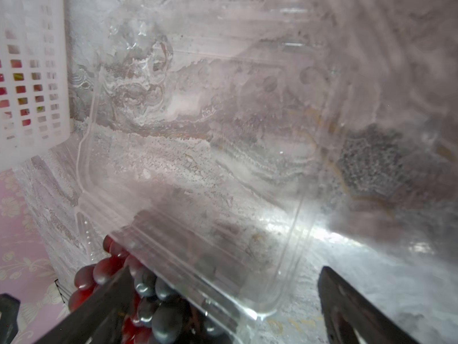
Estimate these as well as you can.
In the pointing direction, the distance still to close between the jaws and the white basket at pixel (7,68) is 4 in.
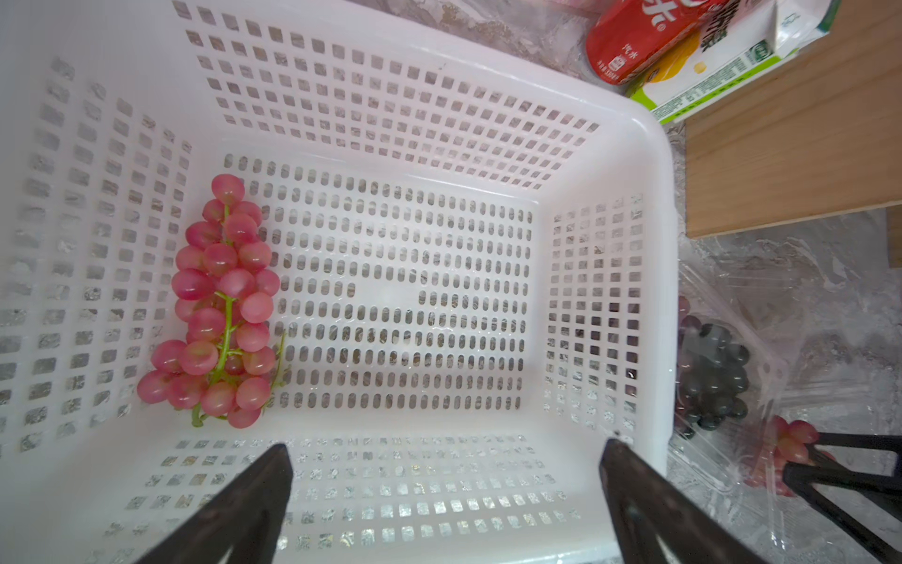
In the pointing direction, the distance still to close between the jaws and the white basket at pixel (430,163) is 8 in.
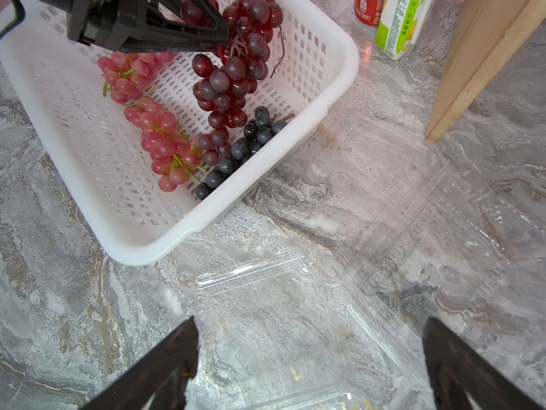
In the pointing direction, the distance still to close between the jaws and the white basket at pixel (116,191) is 5 in.
